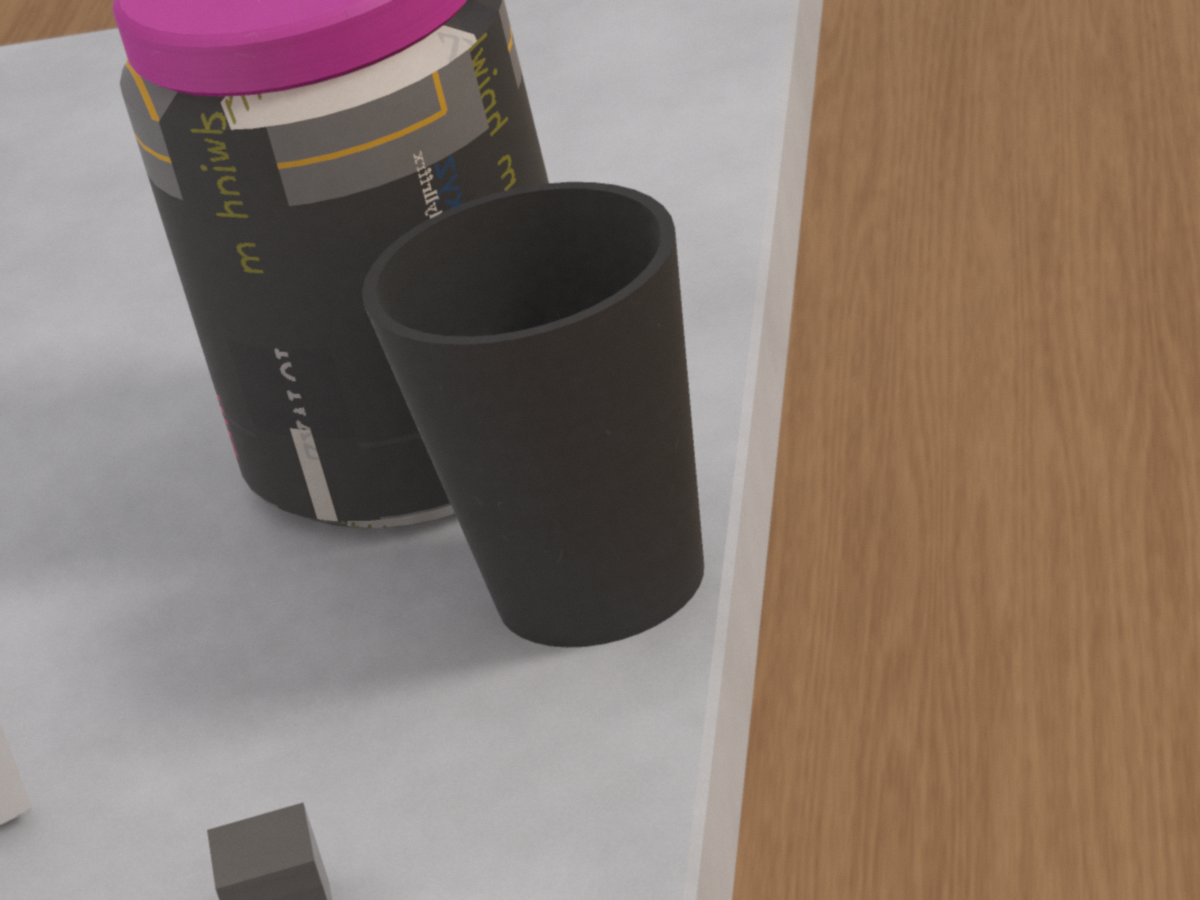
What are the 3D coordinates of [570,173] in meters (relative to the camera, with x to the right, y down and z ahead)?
(-0.008, -0.075, 0.916)

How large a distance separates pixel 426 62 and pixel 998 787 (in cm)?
119.9

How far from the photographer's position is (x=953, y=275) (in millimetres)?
2360

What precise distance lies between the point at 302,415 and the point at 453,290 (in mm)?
56

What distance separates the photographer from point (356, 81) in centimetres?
72.0

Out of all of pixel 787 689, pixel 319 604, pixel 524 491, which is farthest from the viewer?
pixel 787 689

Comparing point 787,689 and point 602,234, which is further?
point 787,689

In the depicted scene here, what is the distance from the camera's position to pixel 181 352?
875 mm

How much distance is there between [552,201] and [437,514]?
89 mm

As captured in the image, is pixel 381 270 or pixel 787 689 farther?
pixel 787 689

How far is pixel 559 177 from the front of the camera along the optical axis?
91.5 cm

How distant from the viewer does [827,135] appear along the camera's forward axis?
8.482ft

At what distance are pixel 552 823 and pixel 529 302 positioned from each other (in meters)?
0.124

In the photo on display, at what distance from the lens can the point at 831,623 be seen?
2.033 metres

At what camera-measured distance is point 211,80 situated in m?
0.721

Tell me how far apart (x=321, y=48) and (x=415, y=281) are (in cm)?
5.3

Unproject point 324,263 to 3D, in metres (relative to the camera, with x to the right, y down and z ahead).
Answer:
(-0.060, -0.041, 0.736)

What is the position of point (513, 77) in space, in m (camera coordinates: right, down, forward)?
(-0.019, -0.083, 0.752)

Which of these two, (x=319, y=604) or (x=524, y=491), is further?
(x=319, y=604)

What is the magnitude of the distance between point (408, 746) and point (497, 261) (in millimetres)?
108

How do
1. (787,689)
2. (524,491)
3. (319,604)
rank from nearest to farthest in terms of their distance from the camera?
(524,491), (319,604), (787,689)

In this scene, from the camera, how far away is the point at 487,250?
2.388 ft

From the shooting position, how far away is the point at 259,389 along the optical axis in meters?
0.763
